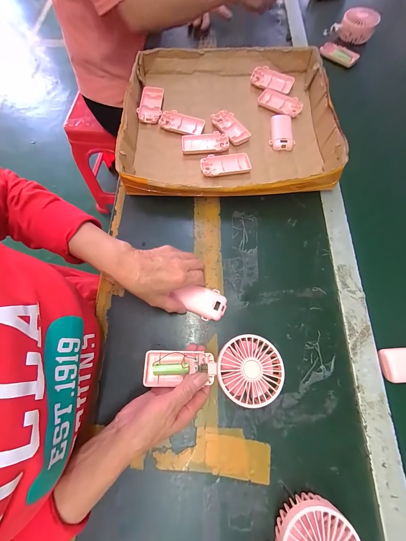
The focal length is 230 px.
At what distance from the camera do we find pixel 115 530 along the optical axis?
0.28 meters

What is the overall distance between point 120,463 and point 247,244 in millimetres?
345

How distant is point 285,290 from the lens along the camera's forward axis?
37.8 cm

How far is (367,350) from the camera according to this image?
338 millimetres

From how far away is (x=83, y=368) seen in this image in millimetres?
283

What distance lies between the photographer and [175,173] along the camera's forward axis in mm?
452

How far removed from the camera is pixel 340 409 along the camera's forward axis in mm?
320

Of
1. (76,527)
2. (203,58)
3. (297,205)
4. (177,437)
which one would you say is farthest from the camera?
(203,58)

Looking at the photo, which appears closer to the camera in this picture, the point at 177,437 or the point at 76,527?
the point at 76,527

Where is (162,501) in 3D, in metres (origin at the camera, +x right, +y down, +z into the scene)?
(-0.052, 0.294, 0.289)

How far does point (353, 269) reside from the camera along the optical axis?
1.252 ft

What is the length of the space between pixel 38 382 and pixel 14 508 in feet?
0.29

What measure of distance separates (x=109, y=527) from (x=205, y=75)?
812 millimetres

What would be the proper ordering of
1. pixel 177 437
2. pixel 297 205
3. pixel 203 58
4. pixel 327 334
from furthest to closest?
pixel 203 58, pixel 297 205, pixel 327 334, pixel 177 437

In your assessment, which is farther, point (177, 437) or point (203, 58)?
point (203, 58)

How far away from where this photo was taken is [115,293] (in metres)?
0.38

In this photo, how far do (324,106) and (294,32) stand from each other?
1.787ft

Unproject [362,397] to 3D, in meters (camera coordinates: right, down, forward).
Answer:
(0.224, 0.179, 0.319)

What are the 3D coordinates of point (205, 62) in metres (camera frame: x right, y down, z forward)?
(0.006, -0.468, 0.510)

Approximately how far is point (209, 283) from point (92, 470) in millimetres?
268

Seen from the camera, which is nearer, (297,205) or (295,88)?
(297,205)

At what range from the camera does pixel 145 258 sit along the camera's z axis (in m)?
0.30

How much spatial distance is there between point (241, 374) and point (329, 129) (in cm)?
47.4
